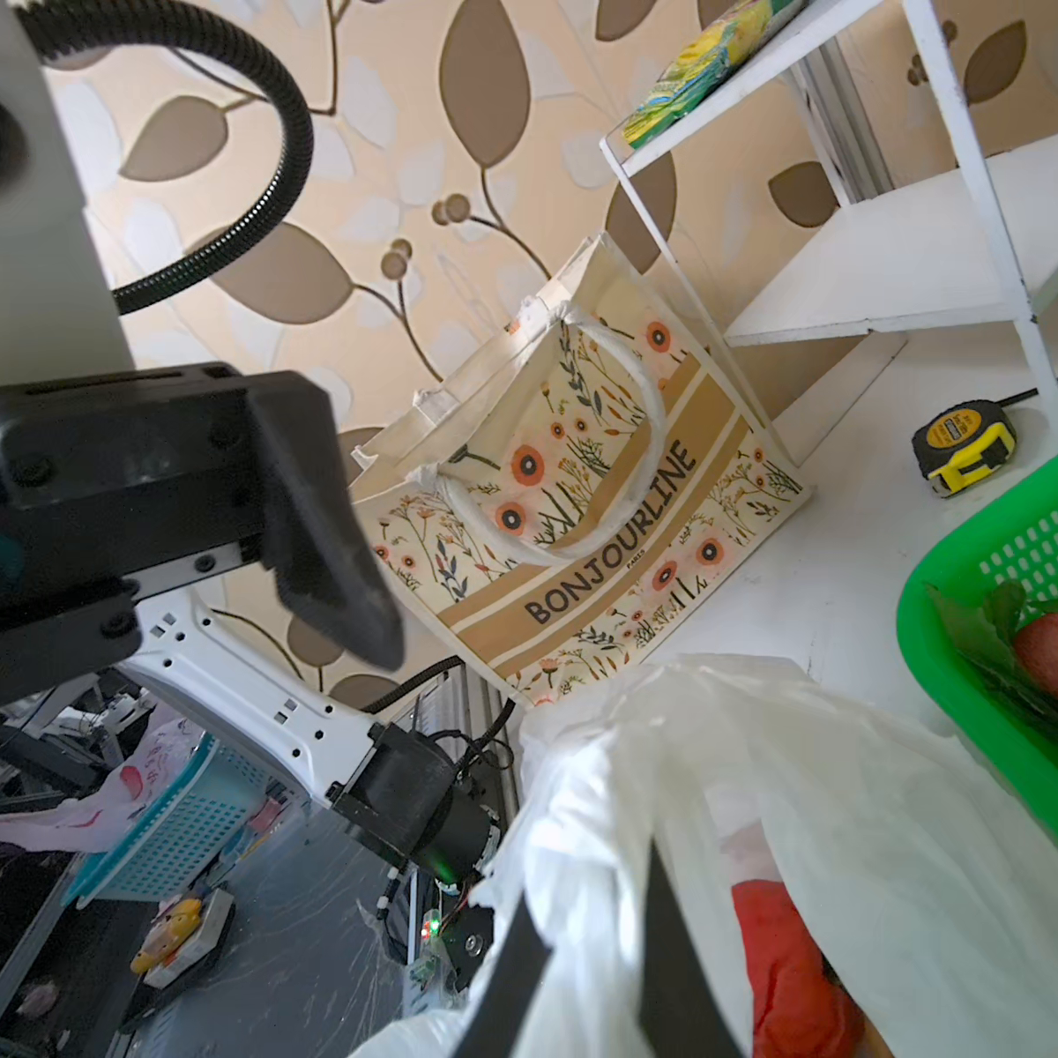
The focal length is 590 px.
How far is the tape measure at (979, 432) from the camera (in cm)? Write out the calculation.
True span ≈ 6.2 cm
Edge pixels: (964, 402), (997, 468)
Span in pixels = √((997 − 964)² + (468 − 402)²) = 74 px
Distance from the camera = focal length × true span ÷ span in pixels = 590 × 6.2 ÷ 74 = 49.4 cm
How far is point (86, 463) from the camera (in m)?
0.138
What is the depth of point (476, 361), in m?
0.632
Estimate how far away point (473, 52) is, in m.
0.611
